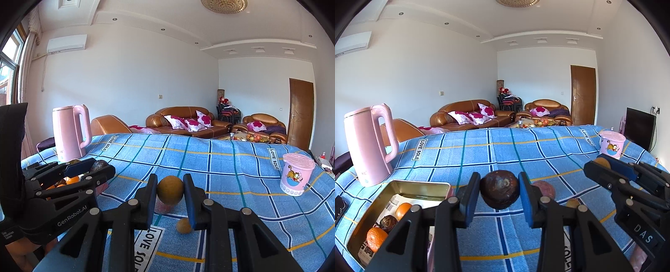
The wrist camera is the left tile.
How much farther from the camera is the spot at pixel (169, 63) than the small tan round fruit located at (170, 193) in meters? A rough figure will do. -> 2.6 meters
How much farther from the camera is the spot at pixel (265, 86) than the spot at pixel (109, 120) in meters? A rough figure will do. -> 1.5 meters
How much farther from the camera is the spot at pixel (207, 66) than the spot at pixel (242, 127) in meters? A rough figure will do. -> 0.7 meters
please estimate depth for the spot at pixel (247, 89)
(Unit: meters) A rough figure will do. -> 3.3 meters
